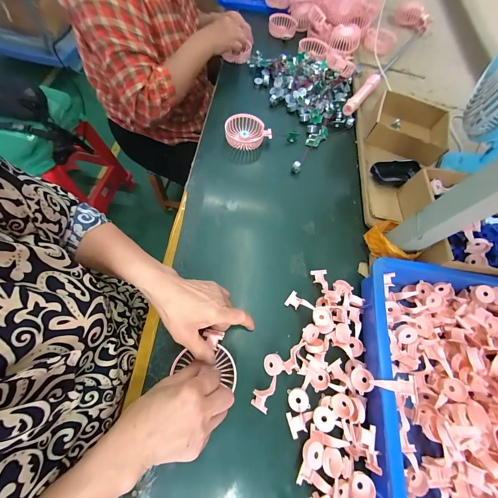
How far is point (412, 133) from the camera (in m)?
0.52
